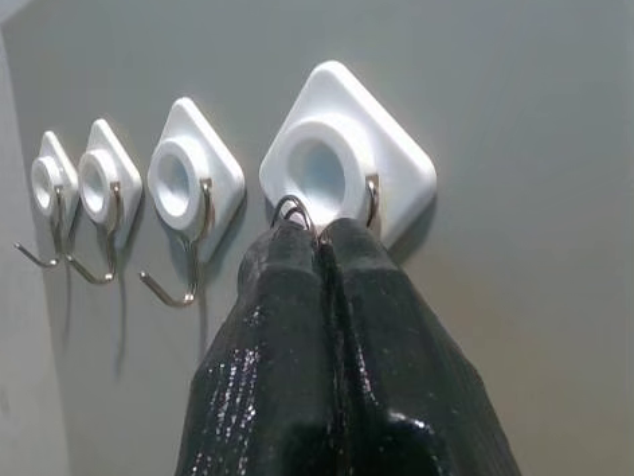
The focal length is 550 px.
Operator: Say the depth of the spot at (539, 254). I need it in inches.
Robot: About 3.9 inches.
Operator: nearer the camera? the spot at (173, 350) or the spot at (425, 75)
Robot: The spot at (425, 75).
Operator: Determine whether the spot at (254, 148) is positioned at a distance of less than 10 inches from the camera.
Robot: Yes.
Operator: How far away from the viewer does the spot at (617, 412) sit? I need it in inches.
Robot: About 3.7 inches.
